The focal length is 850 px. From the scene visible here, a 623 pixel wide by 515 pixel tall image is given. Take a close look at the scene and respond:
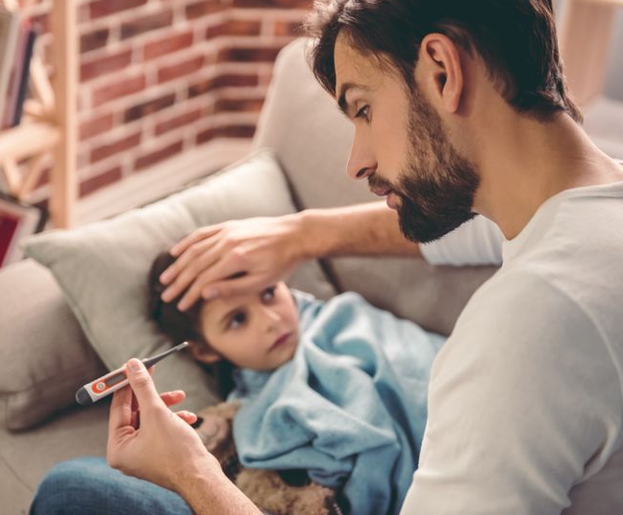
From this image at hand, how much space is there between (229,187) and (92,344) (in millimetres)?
411

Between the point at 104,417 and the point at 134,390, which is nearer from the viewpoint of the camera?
the point at 134,390

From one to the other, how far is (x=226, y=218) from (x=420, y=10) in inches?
28.5

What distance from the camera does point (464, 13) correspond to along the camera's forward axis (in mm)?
973

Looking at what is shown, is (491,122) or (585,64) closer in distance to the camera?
(491,122)

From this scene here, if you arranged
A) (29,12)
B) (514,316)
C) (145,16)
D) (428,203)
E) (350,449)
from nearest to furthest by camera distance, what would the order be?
1. (514,316)
2. (428,203)
3. (350,449)
4. (29,12)
5. (145,16)

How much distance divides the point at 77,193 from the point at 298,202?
1305 mm

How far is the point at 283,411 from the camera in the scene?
4.44 feet

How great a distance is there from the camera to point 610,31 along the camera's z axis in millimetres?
2657

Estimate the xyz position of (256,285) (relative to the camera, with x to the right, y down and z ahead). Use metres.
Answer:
(-0.09, 0.05, 1.43)

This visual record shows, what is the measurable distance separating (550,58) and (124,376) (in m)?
0.68

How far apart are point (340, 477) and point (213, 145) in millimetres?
2249

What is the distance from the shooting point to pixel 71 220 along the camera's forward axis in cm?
236

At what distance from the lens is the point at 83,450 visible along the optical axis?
4.67 feet

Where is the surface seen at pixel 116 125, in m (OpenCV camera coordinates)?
(-0.66, -0.45, 2.91)

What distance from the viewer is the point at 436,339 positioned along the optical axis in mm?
1559

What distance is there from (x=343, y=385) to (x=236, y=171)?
1.72ft

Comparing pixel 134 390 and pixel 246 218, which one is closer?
pixel 134 390

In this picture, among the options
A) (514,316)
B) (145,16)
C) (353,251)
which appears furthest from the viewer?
(145,16)

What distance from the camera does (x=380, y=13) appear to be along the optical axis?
3.34 feet

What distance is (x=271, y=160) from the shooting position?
5.86 ft

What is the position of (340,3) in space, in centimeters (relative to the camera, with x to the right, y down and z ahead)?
(4, -33, 110)

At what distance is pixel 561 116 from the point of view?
1.00 m
